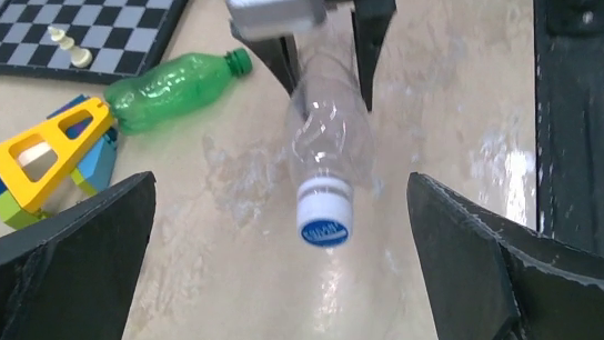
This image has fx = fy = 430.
The green bottle at pixel 189,82 gets reached by a sideways scan starting at the image centre if the scan goes which way, right or left?
[A] right
[B] left
[B] left
If someone at the camera is told to take the leftmost of the two, which do they pick, the cap at pixel 324,210 or the green bottle at pixel 189,82?
[A] the green bottle
[B] the cap
[A] the green bottle
If the cap at pixel 324,210 and the green bottle at pixel 189,82 were towed in a line straight toward the camera, would the green bottle at pixel 189,82 be in front?
[A] yes
[B] no
[B] no
Which statement about distance from the camera is false: the cap at pixel 324,210 is nearer or the green bottle at pixel 189,82 is nearer?
[A] the cap is nearer
[B] the green bottle is nearer
[B] the green bottle is nearer
